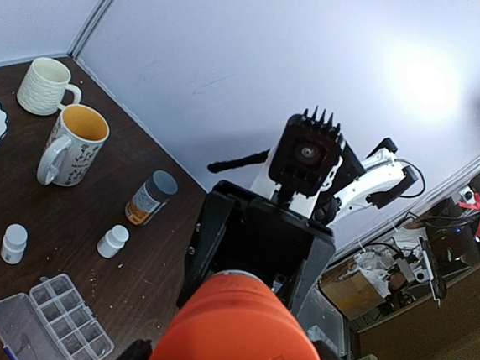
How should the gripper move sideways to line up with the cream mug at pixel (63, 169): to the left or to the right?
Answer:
left
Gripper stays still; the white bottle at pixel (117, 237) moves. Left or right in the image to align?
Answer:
right
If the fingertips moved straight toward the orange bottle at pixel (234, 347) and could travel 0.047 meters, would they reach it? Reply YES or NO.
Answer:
YES
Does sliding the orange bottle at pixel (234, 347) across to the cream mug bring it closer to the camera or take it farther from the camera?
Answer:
farther
